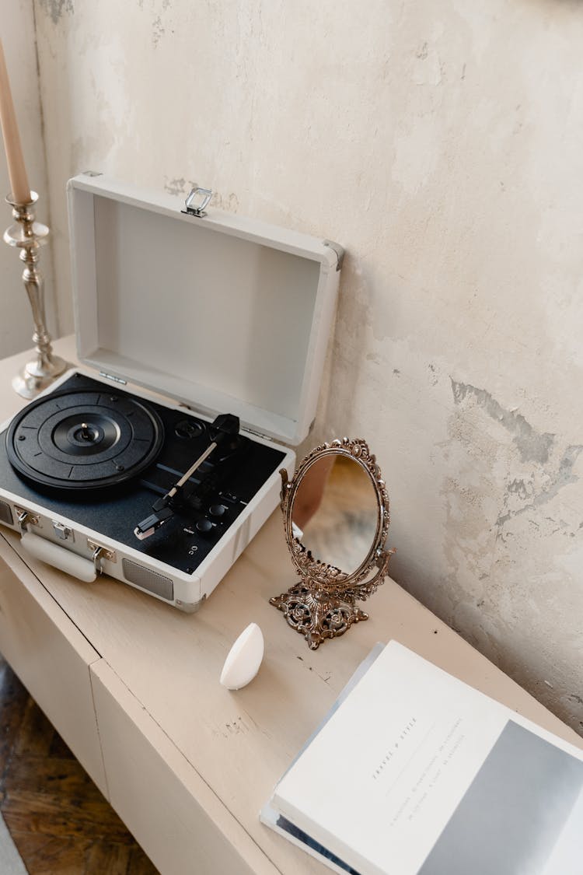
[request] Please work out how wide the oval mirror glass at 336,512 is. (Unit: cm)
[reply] 9.3 centimetres
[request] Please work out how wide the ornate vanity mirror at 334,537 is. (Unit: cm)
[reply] 11.9 centimetres
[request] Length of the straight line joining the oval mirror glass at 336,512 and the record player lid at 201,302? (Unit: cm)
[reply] 35.0 centimetres
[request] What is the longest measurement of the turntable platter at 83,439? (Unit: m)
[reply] 0.189 metres
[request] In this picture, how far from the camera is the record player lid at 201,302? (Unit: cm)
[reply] 130.3 centimetres
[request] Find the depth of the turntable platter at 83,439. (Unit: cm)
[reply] 124.5 centimetres
